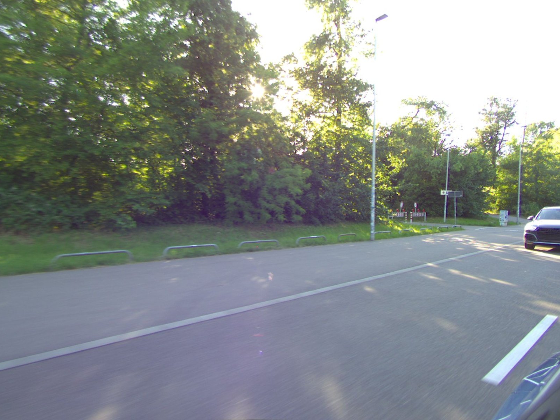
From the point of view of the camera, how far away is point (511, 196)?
2185 inches

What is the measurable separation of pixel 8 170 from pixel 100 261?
7063 mm

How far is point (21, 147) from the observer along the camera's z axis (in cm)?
1085

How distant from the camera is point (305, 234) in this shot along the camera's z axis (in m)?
17.3

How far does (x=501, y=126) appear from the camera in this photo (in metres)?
73.7

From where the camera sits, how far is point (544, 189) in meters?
54.4

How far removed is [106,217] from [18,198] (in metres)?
2.84

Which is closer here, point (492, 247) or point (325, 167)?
point (492, 247)

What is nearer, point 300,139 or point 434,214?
point 300,139

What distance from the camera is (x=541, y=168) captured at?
2109 inches

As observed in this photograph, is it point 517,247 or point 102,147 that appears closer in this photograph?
point 102,147

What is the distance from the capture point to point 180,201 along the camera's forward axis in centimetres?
1745

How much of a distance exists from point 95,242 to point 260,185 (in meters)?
8.11

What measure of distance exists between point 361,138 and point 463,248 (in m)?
12.9

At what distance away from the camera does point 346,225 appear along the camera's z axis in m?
22.7

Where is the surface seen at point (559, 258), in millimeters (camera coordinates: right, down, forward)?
(8387, 1402, 11132)

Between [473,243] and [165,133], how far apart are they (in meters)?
14.3

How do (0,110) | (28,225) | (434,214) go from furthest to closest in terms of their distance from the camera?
(434,214), (0,110), (28,225)

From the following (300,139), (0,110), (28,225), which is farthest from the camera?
(300,139)

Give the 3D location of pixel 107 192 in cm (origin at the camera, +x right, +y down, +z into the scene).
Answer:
(-683, -67, 1332)

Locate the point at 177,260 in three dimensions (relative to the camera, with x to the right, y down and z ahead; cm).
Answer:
(-284, 135, 945)

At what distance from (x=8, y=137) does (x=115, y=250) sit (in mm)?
5816

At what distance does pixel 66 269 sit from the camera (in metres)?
7.86
